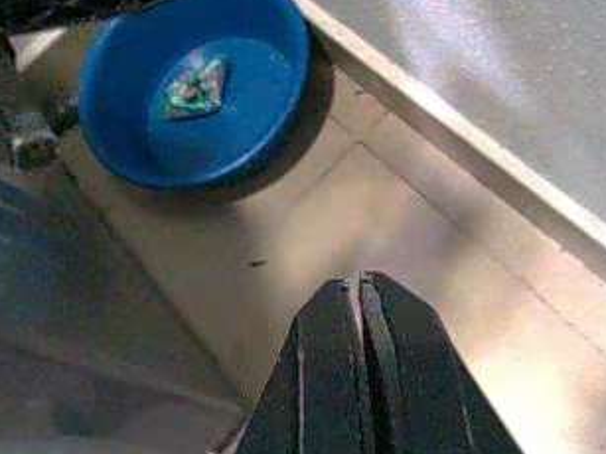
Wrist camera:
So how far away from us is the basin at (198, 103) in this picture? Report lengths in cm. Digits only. 99.3
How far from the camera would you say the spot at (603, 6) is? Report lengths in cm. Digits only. 41.5
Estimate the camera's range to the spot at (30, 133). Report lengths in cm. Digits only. 23.6
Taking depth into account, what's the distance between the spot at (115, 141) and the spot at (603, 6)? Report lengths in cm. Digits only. 69.1
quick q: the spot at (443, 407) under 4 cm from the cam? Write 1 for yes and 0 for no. 0
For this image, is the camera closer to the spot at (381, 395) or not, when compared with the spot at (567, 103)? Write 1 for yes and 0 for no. 1
